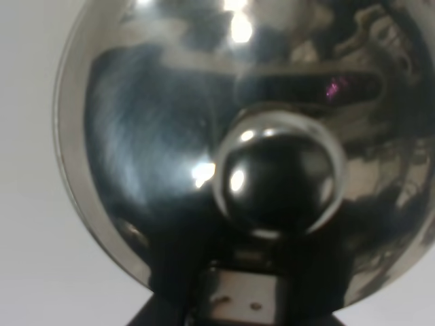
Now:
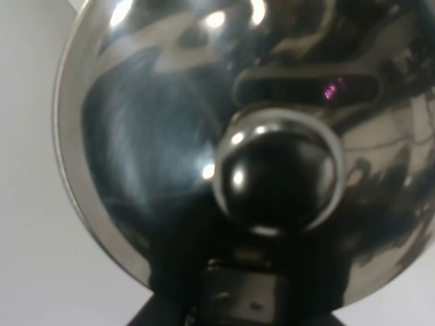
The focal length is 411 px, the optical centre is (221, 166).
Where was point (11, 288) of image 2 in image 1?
out of view
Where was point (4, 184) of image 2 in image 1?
out of view
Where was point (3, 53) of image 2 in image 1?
out of view
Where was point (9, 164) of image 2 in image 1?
out of view
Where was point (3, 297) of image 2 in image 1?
out of view
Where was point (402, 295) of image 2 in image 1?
out of view
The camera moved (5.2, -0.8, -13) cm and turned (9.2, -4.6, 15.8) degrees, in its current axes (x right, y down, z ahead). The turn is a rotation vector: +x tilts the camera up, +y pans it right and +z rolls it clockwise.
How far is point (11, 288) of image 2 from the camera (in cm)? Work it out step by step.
In image 1: out of view, so can't triangulate
Depth: about 39.0 cm
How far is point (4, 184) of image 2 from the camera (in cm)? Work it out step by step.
In image 1: out of view, so can't triangulate
Depth: about 39.7 cm
